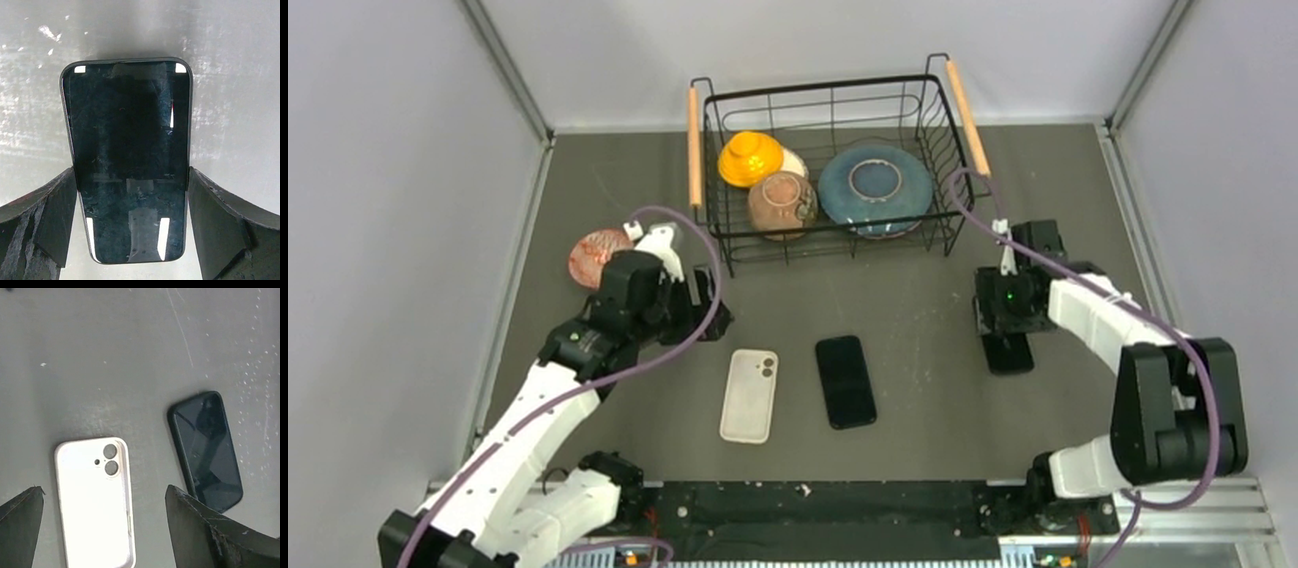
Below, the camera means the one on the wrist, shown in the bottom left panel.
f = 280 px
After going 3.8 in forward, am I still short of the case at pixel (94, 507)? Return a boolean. False
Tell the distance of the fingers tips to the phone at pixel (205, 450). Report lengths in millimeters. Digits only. 218
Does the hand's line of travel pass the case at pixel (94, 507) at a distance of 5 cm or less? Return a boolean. False
